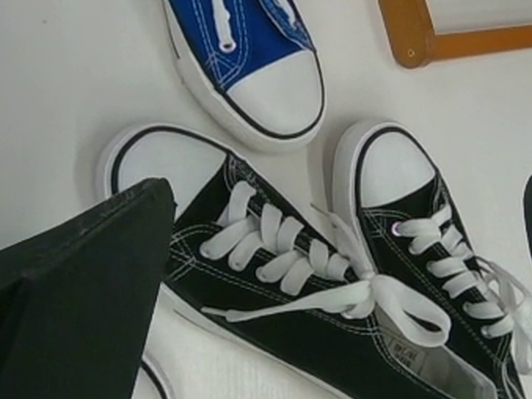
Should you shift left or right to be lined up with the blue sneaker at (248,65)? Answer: left
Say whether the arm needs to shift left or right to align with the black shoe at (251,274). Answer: left
